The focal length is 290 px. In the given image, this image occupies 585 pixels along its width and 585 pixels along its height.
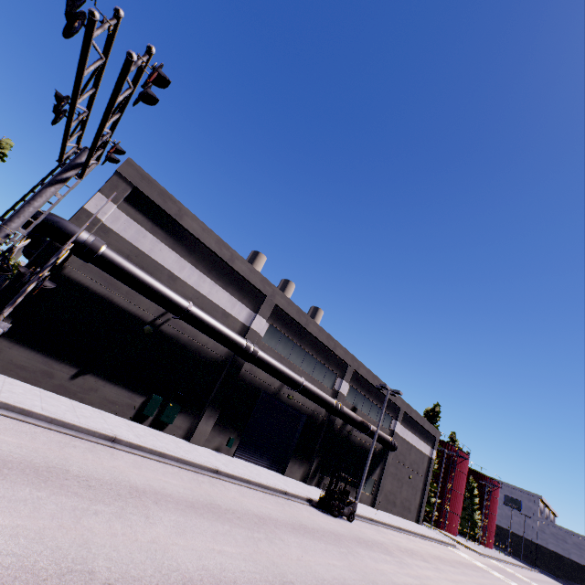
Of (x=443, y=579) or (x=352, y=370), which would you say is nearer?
(x=443, y=579)

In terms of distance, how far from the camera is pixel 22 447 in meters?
7.36

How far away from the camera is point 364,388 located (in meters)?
28.2

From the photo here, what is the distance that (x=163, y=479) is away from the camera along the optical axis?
9875mm

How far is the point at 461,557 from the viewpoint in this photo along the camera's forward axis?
87.8 feet

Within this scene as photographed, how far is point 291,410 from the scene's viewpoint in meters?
22.3

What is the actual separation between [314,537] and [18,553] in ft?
34.9

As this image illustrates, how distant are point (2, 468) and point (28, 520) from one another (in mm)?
1901

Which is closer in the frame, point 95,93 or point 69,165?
point 95,93

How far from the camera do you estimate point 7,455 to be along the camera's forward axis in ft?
21.9

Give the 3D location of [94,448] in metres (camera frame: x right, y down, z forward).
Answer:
(-6.52, 5.14, 9.64)

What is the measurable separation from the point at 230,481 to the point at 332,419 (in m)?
12.8

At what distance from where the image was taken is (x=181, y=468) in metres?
12.1

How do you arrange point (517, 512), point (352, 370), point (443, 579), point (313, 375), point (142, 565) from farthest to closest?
point (517, 512), point (352, 370), point (313, 375), point (443, 579), point (142, 565)

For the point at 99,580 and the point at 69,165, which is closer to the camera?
the point at 99,580

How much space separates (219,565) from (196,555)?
1.90ft

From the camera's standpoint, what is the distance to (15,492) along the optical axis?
18.2 ft

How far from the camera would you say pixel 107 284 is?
14.2 meters

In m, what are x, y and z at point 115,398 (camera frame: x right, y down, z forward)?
(-8.67, 5.17, 14.34)

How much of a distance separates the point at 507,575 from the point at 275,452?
30.8 meters

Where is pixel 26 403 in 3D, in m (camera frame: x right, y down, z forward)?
(-8.88, 3.70, 9.75)

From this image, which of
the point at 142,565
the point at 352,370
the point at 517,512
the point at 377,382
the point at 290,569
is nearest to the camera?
the point at 142,565

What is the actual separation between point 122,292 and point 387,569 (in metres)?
17.1
